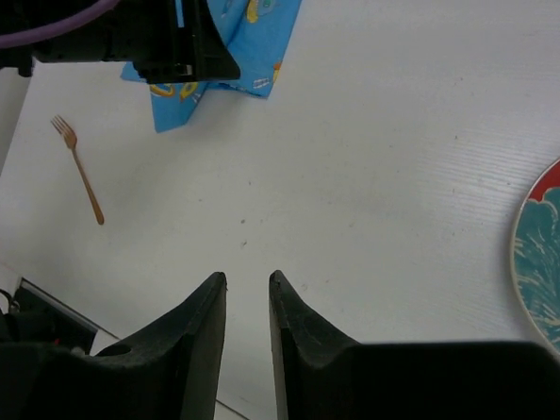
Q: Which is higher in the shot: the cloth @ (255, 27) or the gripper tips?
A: the cloth @ (255, 27)
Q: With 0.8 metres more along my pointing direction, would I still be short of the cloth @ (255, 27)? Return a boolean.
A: false
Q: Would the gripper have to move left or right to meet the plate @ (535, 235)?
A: right
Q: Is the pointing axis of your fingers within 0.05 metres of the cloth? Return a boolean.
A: false
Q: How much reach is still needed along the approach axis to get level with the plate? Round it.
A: 0.11 metres
